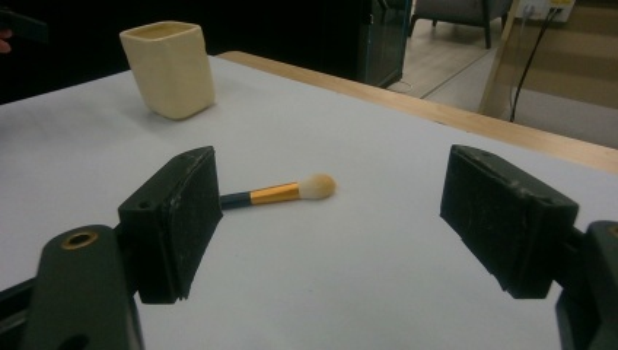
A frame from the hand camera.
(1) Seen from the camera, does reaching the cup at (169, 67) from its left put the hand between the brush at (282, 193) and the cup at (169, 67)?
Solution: no
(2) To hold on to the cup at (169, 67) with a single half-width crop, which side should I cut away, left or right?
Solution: right
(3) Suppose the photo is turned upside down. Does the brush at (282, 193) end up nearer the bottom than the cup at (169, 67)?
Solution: no
